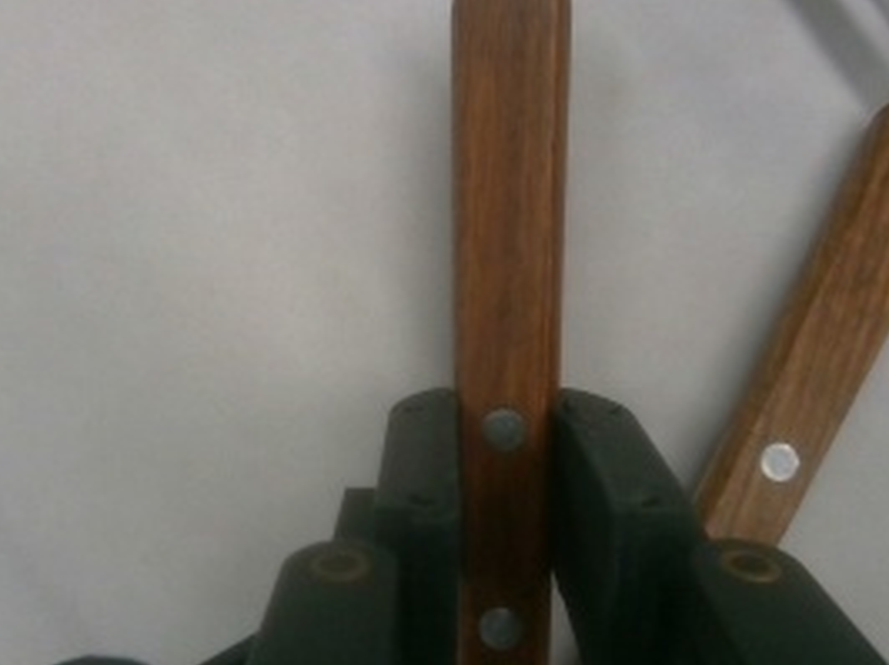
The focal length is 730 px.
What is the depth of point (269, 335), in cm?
11.8
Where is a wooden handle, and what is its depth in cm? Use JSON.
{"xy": [506, 248], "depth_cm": 8.4}
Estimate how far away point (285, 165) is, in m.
0.119
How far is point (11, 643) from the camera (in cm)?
11.7
